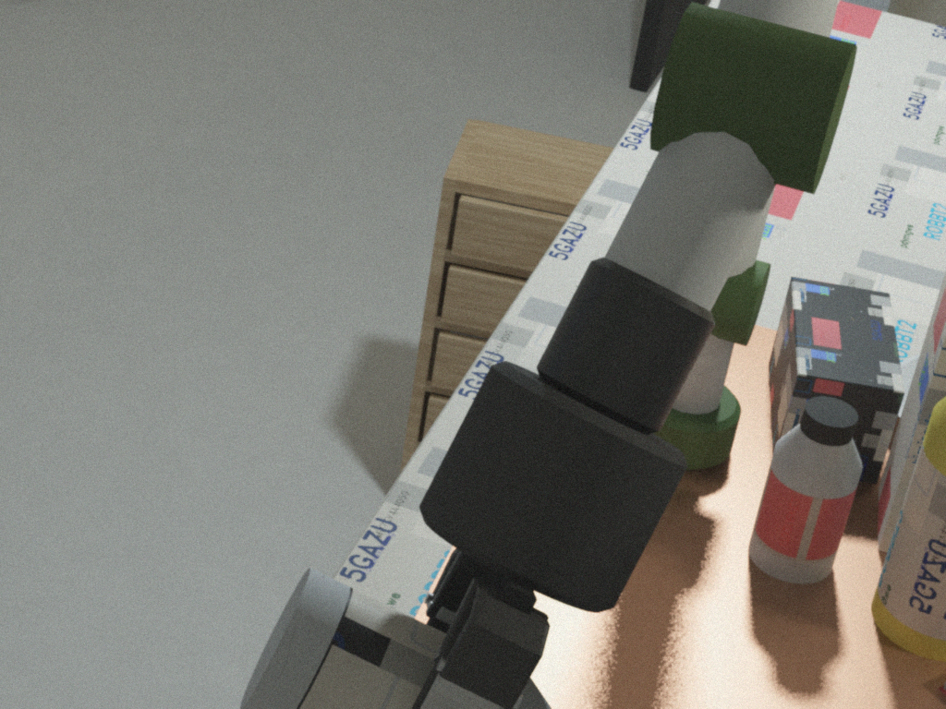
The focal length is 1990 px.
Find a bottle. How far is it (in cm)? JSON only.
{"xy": [807, 494], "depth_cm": 110.8}
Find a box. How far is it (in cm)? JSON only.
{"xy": [838, 363], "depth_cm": 121.7}
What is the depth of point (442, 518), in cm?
65.1
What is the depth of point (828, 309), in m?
1.27
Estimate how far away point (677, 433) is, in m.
1.20
